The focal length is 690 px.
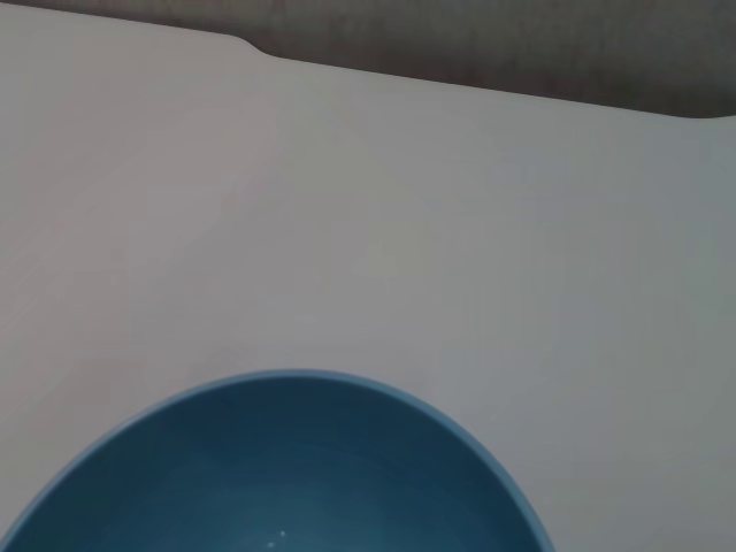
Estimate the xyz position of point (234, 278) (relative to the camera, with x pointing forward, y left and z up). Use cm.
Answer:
(37.4, 7.6, -0.1)

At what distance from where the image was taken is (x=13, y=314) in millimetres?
359

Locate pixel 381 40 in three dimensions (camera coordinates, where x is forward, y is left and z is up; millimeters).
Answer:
(552, -4, 187)

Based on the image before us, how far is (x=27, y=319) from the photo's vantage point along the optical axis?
35.7cm

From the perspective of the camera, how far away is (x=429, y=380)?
320 millimetres

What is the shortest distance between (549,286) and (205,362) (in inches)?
6.99

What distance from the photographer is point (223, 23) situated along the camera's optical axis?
0.605 m

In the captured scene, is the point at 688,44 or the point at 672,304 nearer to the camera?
the point at 672,304

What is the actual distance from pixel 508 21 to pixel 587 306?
0.813 ft

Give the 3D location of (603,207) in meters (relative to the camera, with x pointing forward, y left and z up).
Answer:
(0.409, -0.133, 0.041)

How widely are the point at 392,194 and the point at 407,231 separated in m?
0.037

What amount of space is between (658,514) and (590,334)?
93 mm

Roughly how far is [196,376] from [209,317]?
0.038 metres

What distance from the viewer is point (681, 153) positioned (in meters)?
0.445

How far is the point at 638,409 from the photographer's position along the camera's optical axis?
305 millimetres

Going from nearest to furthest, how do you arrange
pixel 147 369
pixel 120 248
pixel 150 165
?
pixel 147 369, pixel 120 248, pixel 150 165

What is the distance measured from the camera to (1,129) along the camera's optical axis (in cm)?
49.6

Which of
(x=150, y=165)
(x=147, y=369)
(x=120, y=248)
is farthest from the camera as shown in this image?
(x=150, y=165)

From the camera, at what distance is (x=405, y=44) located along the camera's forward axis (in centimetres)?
54.5

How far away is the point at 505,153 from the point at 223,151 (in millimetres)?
187

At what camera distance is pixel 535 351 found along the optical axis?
0.331m

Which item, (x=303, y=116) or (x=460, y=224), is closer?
(x=460, y=224)
